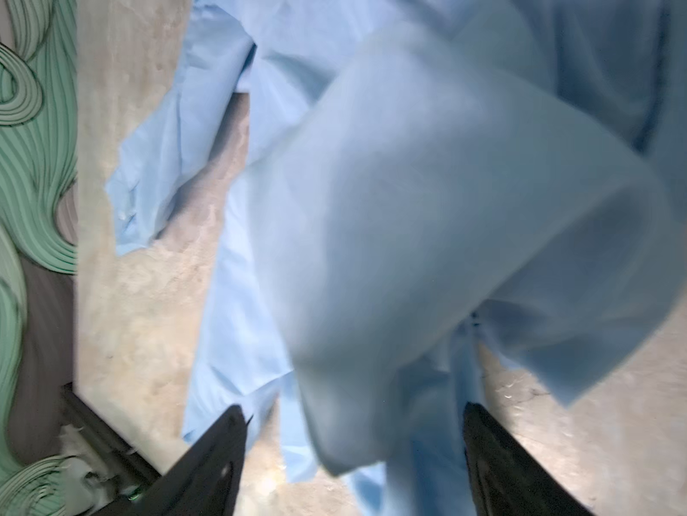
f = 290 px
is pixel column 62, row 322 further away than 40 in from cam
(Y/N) N
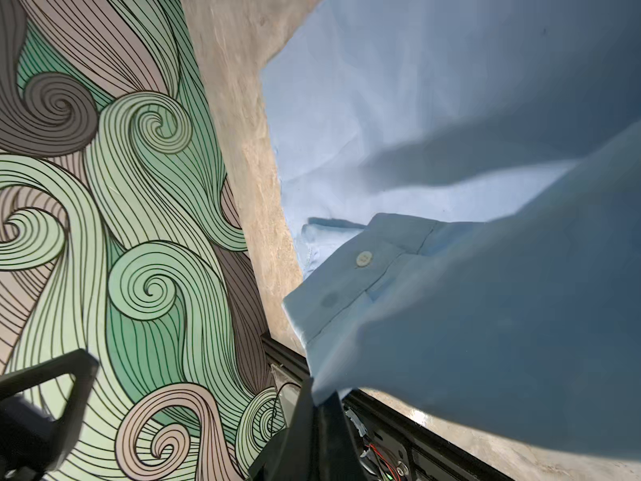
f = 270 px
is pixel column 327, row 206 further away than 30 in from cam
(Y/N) N
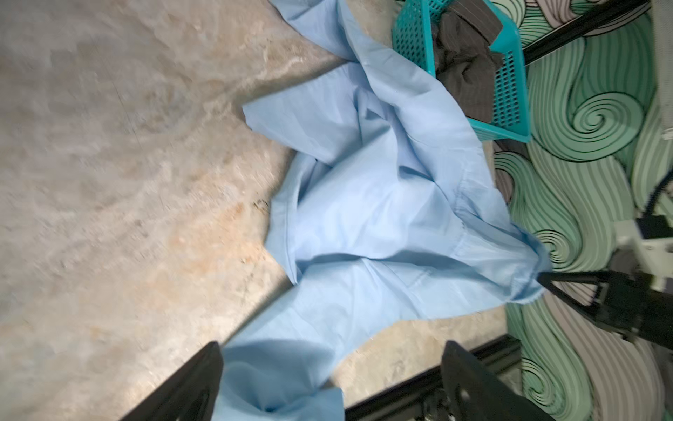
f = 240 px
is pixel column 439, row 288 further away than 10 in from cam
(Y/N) Y
